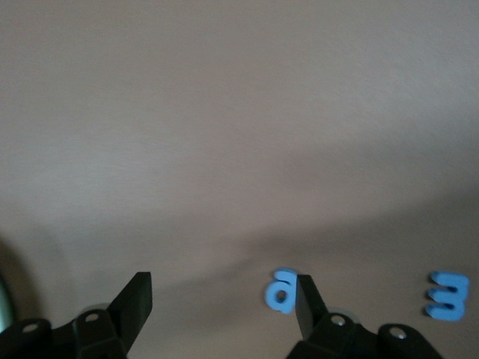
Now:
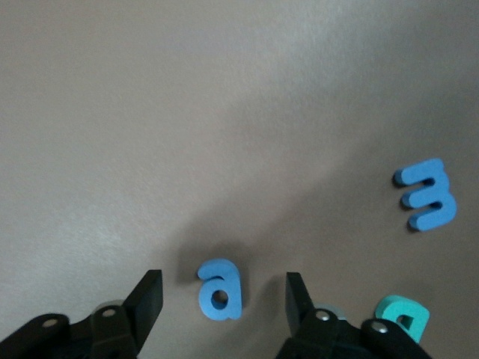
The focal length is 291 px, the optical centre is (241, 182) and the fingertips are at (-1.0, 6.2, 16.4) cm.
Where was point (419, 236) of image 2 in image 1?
[428, 319]
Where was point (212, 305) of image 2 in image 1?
[274, 299]
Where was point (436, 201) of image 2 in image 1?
[451, 304]
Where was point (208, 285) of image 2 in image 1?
[274, 285]
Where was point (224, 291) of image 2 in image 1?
[285, 291]
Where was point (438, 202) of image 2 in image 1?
[452, 305]
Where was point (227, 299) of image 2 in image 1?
[285, 297]
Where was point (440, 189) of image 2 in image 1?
[458, 297]
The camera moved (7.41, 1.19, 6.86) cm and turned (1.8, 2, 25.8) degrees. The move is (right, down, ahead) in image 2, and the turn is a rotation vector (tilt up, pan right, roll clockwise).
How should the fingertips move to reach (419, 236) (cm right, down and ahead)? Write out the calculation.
In image 1: (428, 319)
Lens distortion: small, but the shift is too small to rely on once the turn is undone
Depth by eye ≈ 16.5 cm
Right of the camera = (x - centre x) * depth / focal length = (419 - 241) * 16.5 / 291 = 10.1 cm
Down from the camera = (y - centre y) * depth / focal length = (236 - 182) * 16.5 / 291 = 3.1 cm
From the fingertips = (right, down, depth) - fingertips = (10.1, 3.1, 16.5) - (-1.0, 6.2, 16.4) = (11.1, -3.1, 0.1) cm
Between the fingers? no
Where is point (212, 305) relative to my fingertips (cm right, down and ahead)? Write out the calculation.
In image 1: (274, 299)
Lens distortion: small
Corrected for the turn = (274, 299) rotated by (-1.8, -2, -25.8) degrees = (314, 285)
Parallax in x = 314 - 212 = 102 px
Pixels from centre = 314 - 241 = 73 px
Depth = (focal length * move right - pixels from centre * move ahead) / parallax = (291 * 7.41 - 73 * 6.86) / 102 = (2156.31 - 500.78) / 102 = 1655.53 / 102 = 16.2 cm
Right of the camera = (x - centre x) * depth / focal length = (212 - 241) * 16.2 / 291 = -1.6 cm
Down from the camera = (y - centre y) * depth / focal length = (305 - 182) * 16.2 / 291 = 6.8 cm
From the fingertips = (right, down, depth) - fingertips = (-1.6, 6.8, 16.2) - (-1.0, 6.2, 16.4) = (-0.6, 0.6, -0.2) cm
Between the fingers? yes
